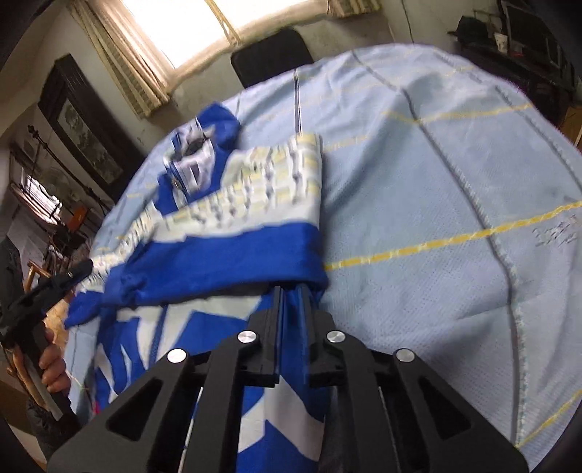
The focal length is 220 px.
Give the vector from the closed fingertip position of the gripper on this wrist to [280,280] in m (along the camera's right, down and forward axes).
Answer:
(-0.006, -0.009, 0.016)

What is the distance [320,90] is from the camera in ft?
1.138

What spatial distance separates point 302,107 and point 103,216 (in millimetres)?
2604

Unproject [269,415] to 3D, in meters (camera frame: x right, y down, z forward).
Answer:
(-0.011, 0.106, 0.104)

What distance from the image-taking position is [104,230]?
43.1 centimetres

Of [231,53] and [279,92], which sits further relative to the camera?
[231,53]

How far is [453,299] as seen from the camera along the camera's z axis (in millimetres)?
106

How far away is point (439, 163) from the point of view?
15.9cm

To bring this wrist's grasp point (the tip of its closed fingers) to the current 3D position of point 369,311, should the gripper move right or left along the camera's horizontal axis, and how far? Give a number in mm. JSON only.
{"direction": "right", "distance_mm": 49}

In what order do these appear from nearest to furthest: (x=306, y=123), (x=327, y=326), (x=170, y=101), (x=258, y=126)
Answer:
(x=327, y=326) → (x=306, y=123) → (x=258, y=126) → (x=170, y=101)

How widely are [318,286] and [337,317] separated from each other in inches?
0.95

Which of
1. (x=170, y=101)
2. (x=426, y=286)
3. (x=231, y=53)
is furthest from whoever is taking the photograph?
(x=170, y=101)

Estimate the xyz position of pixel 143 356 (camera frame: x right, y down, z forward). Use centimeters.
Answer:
(-14.8, 12.0, 17.1)

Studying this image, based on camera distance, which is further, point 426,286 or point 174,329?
point 174,329

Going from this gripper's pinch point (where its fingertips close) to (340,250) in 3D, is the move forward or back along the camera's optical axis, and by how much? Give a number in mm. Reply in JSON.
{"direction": "forward", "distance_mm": 31}

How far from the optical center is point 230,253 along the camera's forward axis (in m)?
0.187

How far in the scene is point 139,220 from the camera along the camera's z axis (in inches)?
13.17

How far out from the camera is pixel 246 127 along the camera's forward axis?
0.372m

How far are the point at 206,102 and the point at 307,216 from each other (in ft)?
4.792

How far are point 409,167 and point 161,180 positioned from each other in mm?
350

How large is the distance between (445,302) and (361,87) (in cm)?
34.5

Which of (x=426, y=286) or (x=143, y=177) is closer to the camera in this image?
(x=426, y=286)

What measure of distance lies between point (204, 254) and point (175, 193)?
0.161 metres

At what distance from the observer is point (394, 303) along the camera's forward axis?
123mm

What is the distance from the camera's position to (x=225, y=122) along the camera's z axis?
0.344 meters

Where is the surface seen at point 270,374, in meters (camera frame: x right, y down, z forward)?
(-0.006, 0.043, 0.062)

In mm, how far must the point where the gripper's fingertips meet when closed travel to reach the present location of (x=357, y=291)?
45
